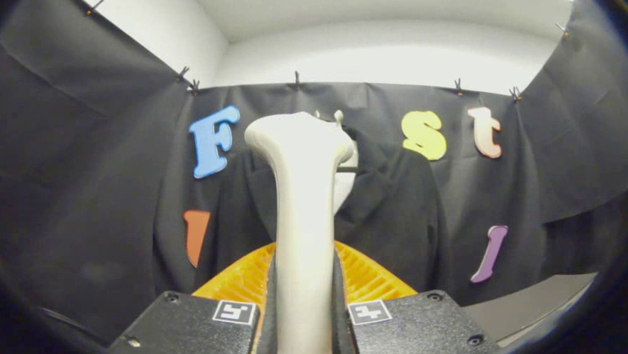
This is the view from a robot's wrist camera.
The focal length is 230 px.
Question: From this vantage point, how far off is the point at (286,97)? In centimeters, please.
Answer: 100.2

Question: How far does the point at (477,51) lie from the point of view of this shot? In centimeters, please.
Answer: 109.6

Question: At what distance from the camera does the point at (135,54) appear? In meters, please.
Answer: 0.591

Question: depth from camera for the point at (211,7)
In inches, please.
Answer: 49.0

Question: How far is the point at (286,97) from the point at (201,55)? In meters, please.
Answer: 1.084

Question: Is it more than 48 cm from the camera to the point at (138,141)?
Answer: Yes.

